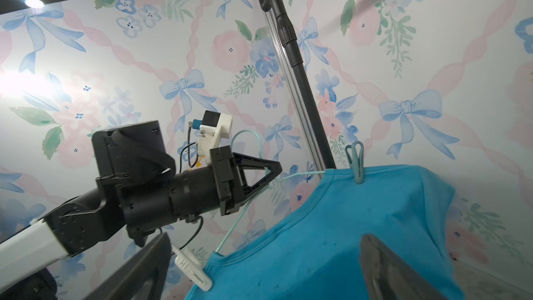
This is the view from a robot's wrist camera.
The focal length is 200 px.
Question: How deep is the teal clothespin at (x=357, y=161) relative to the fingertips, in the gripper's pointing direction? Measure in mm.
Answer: That'd be 179mm.

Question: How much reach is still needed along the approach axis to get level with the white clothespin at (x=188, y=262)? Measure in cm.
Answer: That'd be 9cm.

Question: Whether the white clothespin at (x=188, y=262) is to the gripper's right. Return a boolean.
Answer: false

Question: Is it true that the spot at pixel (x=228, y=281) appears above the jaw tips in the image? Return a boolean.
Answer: False.

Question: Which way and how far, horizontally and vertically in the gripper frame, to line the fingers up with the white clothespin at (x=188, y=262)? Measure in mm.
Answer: The gripper should go 100mm left and 154mm down.

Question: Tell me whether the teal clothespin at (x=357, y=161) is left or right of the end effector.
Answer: Confirmed: right.

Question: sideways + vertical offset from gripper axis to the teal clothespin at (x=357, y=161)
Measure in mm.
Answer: It's 129mm right and 76mm down.

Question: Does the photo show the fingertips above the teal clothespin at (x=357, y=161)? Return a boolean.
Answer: False.

